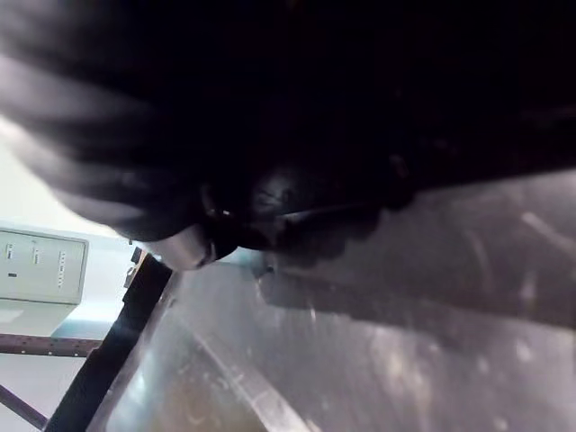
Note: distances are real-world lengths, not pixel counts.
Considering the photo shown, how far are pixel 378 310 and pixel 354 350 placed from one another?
0.040 ft

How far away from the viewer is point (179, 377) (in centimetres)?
12.1

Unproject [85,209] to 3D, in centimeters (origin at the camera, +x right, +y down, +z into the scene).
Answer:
(-4.2, -0.5, 6.4)

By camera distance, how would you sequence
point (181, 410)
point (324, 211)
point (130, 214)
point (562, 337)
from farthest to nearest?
point (181, 410) > point (324, 211) > point (130, 214) > point (562, 337)

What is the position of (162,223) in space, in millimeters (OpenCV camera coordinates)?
(-27, -1, 69)

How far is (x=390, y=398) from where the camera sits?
0.064 meters

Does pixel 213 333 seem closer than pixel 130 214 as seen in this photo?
No

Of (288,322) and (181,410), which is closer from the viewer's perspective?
(288,322)

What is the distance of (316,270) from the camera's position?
0.085m

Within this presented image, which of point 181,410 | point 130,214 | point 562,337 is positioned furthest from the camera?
point 181,410

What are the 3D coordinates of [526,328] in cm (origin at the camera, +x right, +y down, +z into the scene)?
(4.2, 1.7, 4.8)

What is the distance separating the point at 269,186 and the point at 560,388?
0.243ft

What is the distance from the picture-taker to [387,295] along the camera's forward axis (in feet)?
0.232

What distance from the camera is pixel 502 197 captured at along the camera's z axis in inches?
2.25

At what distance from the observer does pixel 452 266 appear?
0.199ft

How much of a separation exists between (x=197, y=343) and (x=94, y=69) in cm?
10.4

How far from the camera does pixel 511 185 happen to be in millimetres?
57

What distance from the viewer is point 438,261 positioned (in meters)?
0.063

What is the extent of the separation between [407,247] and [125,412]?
15.1 cm

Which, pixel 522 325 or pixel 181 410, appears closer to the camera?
pixel 522 325

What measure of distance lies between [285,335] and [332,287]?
21mm

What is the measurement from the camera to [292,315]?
8.7 centimetres

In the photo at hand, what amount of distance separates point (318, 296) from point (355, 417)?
30 millimetres
